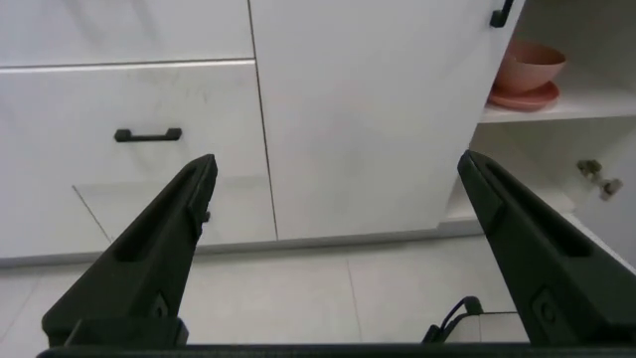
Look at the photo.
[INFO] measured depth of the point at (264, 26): 44.6 cm
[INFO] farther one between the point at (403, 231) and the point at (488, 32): the point at (403, 231)
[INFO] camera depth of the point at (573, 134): 81.3 cm
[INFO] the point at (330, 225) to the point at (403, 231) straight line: 18.2 cm
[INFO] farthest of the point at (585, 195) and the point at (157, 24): the point at (585, 195)
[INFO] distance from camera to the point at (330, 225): 73.2 cm
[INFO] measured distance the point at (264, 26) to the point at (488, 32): 33.0 cm
